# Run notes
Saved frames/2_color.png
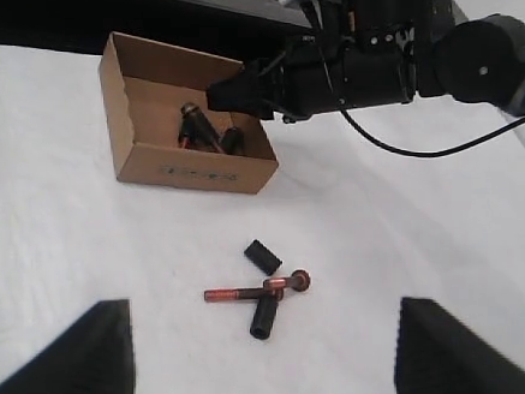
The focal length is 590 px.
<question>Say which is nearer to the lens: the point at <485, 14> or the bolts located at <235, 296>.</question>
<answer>bolts located at <235, 296></answer>
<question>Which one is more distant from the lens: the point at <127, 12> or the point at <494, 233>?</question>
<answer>point at <494, 233></answer>
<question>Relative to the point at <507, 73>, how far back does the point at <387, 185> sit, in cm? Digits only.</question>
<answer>31.7</answer>
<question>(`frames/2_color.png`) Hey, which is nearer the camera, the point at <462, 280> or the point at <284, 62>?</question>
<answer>point at <284, 62></answer>
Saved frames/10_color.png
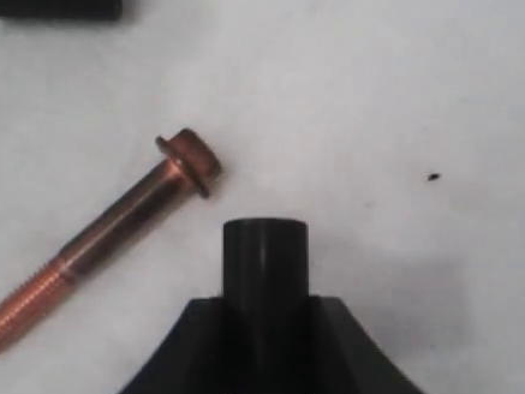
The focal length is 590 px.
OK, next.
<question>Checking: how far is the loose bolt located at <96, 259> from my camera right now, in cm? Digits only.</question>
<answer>14.3</answer>
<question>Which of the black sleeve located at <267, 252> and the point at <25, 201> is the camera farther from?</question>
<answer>point at <25, 201></answer>
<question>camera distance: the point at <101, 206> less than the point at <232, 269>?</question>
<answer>No.</answer>
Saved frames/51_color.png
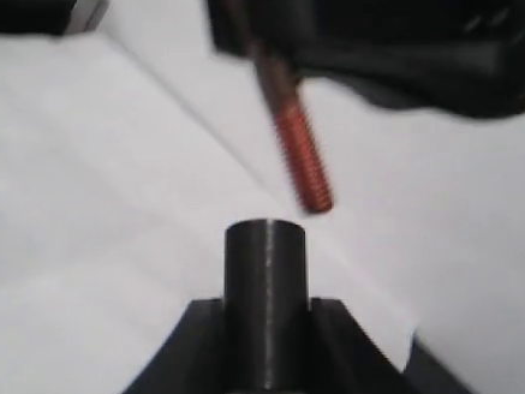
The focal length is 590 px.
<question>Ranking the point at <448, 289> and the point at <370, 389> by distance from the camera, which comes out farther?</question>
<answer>point at <448, 289></answer>
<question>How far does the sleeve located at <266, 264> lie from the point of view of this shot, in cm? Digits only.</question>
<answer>11.5</answer>
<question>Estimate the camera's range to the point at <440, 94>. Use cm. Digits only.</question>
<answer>13.9</answer>
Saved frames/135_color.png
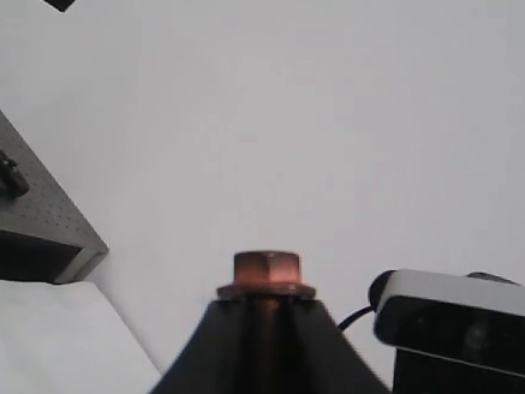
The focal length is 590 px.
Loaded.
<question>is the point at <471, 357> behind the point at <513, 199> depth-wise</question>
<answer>No.</answer>
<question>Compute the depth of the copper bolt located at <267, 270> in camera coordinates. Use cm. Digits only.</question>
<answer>11.0</answer>
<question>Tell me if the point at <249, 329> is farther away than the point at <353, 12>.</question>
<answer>No.</answer>
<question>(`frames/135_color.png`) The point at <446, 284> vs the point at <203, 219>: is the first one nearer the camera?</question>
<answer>Yes.</answer>
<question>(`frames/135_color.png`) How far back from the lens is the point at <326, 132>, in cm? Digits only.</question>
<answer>86.7</answer>
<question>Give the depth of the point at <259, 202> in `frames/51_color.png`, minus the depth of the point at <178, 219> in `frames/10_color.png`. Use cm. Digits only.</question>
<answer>64.0</answer>
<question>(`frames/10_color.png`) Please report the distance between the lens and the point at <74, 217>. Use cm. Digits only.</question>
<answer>15.3</answer>
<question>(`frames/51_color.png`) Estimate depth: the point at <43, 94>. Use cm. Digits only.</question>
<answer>66.7</answer>
